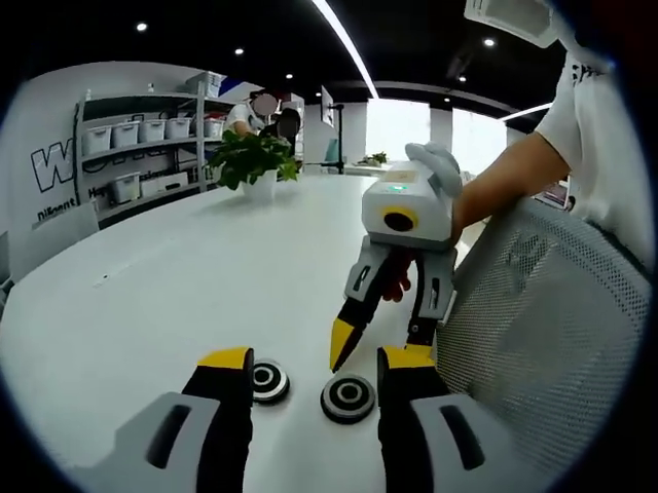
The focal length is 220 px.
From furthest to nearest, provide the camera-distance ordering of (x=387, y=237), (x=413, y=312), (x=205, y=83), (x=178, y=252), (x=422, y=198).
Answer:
(x=205, y=83)
(x=178, y=252)
(x=387, y=237)
(x=413, y=312)
(x=422, y=198)

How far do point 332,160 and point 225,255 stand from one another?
1.95 metres

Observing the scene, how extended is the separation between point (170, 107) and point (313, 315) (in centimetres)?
301.6

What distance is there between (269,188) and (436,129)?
5.51 meters

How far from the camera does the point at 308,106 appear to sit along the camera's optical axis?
5108 mm

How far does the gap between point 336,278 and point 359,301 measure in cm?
14.7

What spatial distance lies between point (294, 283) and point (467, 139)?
604.5cm

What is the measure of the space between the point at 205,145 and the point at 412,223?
3112mm

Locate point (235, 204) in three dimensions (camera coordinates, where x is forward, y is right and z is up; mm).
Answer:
(789, -349, 180)

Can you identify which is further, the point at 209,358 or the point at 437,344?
the point at 437,344

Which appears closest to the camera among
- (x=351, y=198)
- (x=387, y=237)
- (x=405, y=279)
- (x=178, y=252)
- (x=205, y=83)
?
(x=387, y=237)

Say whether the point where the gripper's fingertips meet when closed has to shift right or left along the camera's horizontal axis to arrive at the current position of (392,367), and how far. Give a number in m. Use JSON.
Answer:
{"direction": "right", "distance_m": 0.027}

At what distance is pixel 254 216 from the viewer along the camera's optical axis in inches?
25.44

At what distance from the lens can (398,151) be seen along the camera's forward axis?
4966 millimetres

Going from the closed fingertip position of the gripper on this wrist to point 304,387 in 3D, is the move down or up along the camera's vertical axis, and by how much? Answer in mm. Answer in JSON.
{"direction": "down", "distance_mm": 64}

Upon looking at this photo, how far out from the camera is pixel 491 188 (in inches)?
7.97

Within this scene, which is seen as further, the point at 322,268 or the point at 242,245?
the point at 242,245

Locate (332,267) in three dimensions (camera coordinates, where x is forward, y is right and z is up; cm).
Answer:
(36.9, 1.3, -2.8)

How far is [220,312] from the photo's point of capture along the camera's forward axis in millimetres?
251

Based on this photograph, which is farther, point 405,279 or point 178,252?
point 178,252

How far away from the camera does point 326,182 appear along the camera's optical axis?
1.37 meters

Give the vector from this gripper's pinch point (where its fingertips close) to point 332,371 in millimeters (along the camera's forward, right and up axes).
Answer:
(63, 3, -52)

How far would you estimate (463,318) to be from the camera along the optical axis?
0.22 meters

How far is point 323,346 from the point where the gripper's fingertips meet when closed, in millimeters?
107

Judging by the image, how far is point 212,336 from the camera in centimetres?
21.2

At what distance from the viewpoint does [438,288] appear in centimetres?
15.9

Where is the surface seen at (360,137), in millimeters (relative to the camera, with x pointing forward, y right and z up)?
(5165, 931, 3020)
